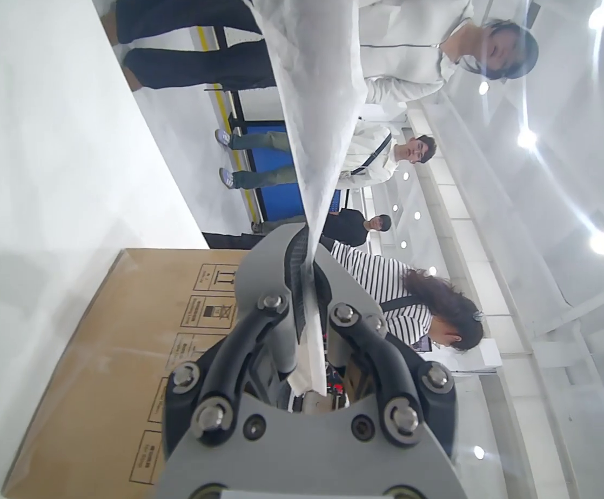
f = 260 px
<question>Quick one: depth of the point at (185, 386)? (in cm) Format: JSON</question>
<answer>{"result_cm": 6.9}</answer>
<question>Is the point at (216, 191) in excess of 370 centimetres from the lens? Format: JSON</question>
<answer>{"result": false}</answer>
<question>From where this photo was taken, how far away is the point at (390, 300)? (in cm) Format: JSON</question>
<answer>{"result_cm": 96.5}</answer>
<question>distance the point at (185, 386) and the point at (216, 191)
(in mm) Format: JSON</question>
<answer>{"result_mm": 2169}</answer>
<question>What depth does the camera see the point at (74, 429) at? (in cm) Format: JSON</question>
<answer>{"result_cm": 19.0}</answer>
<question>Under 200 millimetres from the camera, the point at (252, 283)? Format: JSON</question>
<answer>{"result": true}</answer>
